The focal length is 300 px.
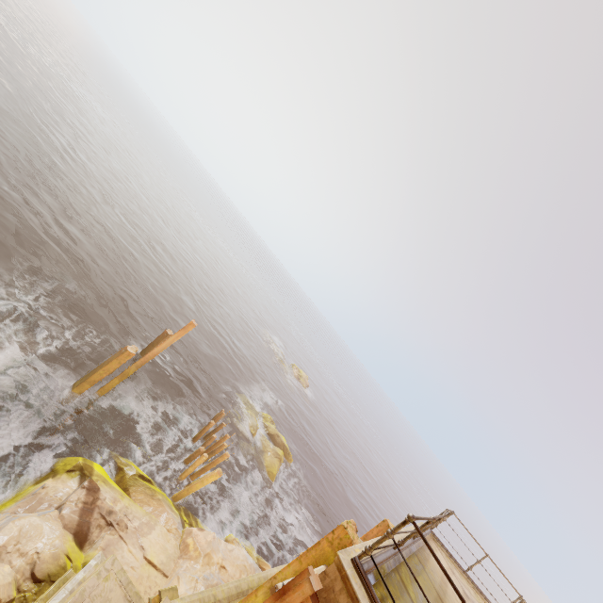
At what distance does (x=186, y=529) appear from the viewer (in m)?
10.9

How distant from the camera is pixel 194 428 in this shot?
18.6 meters

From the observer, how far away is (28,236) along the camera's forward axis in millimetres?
17688

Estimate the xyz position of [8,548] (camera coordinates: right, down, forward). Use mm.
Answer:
(-6392, 5387, 6566)

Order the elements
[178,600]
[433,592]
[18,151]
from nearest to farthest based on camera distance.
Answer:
[433,592], [178,600], [18,151]

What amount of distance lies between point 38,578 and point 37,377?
8085 millimetres

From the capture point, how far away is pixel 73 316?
16359 millimetres

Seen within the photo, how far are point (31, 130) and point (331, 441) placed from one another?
48.8 metres

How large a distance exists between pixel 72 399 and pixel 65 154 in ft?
102

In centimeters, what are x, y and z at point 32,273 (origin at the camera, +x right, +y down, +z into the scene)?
(-1418, -146, 1589)

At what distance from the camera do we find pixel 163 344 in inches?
510

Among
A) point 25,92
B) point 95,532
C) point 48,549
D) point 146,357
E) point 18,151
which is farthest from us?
point 25,92

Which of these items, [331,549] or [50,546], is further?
[50,546]

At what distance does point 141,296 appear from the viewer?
963 inches

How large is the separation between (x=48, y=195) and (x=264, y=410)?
25.4 meters

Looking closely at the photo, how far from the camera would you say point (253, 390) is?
3120 cm

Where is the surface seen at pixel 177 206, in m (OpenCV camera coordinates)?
(-27.56, -21.06, 67.06)

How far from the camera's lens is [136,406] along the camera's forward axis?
1572cm

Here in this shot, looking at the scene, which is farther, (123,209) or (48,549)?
(123,209)

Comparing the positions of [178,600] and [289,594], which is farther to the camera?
[178,600]

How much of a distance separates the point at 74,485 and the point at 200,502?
7647mm

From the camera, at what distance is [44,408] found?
11617 mm

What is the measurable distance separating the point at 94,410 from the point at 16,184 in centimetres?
1748
